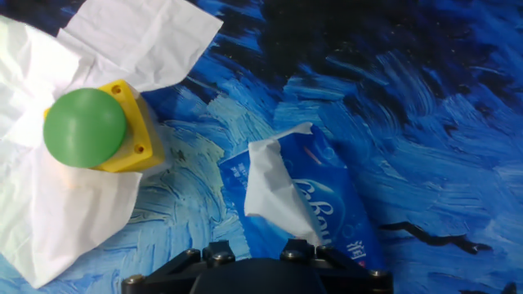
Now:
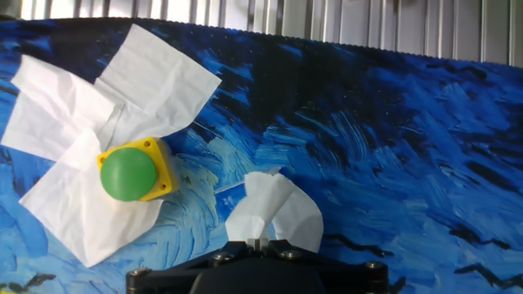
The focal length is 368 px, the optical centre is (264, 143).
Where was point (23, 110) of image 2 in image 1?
out of view
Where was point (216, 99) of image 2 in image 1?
[217, 47]
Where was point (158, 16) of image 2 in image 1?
out of view
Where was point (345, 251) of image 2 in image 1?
[417, 246]
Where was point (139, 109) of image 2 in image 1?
[114, 65]
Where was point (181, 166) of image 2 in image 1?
[172, 136]
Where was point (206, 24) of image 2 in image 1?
out of view
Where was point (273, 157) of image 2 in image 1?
[299, 118]
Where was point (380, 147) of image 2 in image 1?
[450, 96]
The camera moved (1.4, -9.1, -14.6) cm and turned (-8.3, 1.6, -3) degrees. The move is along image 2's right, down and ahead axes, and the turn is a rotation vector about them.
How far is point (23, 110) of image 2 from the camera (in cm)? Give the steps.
Match in image 1: out of view, so can't triangulate
Estimated depth ≈ 48.9 cm
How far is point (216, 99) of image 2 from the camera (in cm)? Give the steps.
Match in image 1: (217, 47)
Lens distortion: small
Corrected for the turn = (217, 47) rotated by (8.3, -1.6, 3) degrees = (211, -16)
Disparity in y = -16 - 99 = -115 px
Pixels from centre = -16 - 143 = -159 px
Depth = (focal length · move down - pixels from centre · move ahead) / disparity = (368 · (-9.1) - (-159) · (-14.6)) / (-115) = (-3348.8 - 2321.4) / (-115) = -5670.2 / (-115) = 49.3 cm
